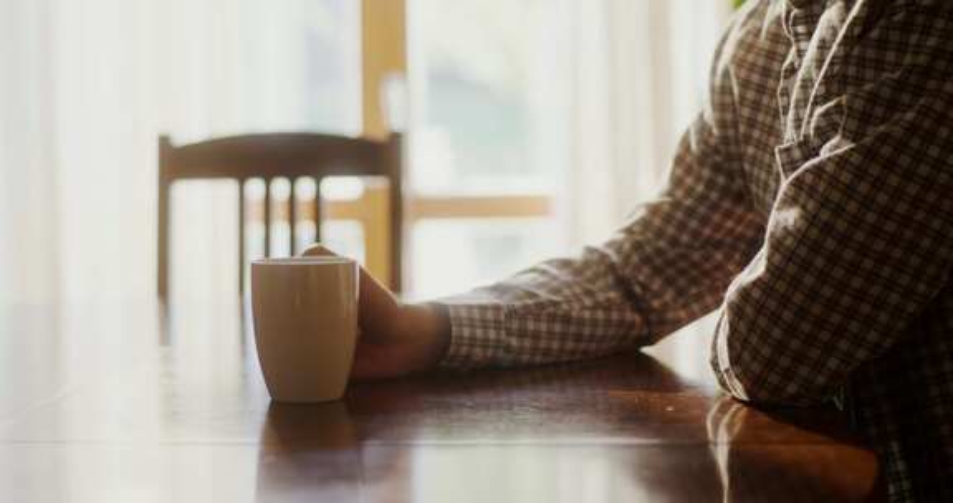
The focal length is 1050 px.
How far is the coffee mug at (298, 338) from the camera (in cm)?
67.9
